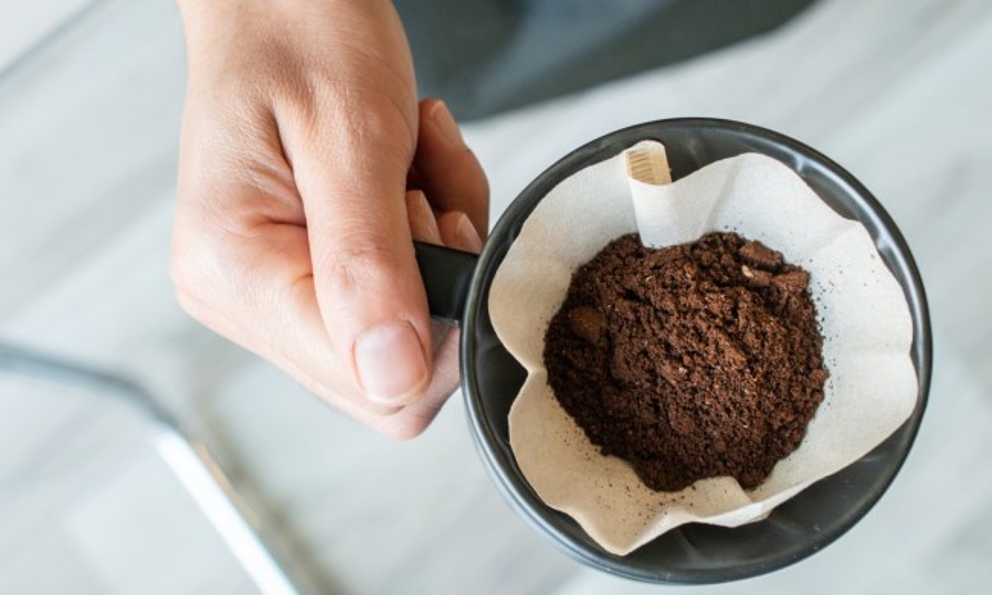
From this photo, how wide is the pour over coffee dripper?
A) 8.5in B) 4.1in C) 2.0in D) 17.6in
Answer: B) 4.1in
To pick up the paper coffee filter at (672,221), how wide is it across?
A) 3.6in B) 1.7in
Answer: A) 3.6in
